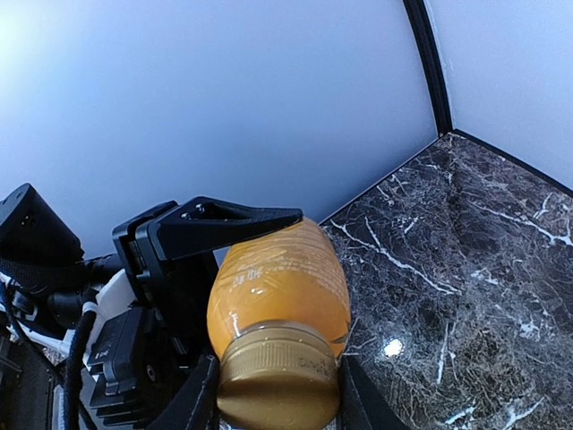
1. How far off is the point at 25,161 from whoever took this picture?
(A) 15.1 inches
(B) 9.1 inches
A
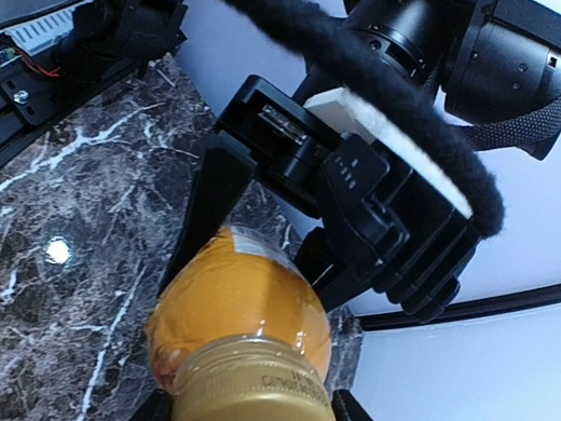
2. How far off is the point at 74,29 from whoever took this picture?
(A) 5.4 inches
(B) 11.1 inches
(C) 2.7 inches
B
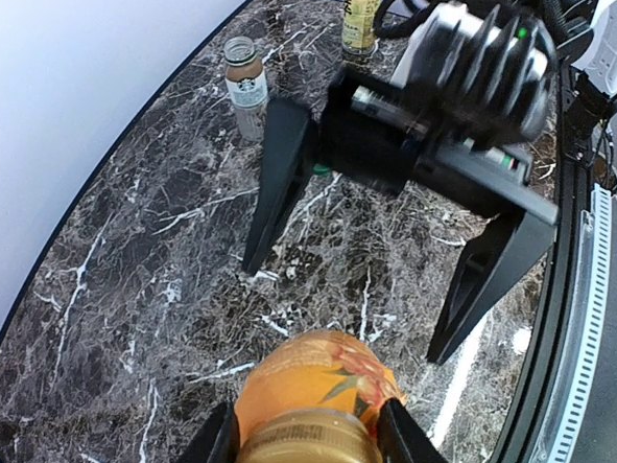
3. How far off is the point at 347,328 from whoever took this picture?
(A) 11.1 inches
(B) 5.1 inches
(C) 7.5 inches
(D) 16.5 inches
D
